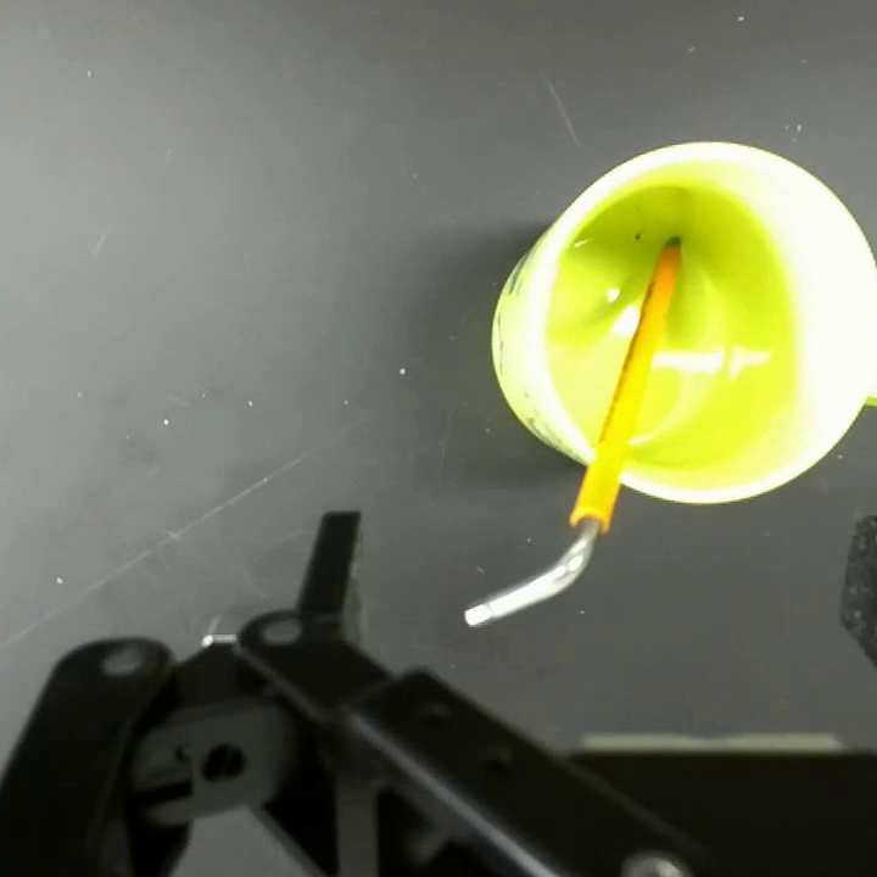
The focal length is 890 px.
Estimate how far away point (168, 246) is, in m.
0.30
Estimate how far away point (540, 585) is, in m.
0.18
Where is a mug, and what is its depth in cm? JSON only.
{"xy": [776, 361], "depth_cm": 25.0}
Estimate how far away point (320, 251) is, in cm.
30.3
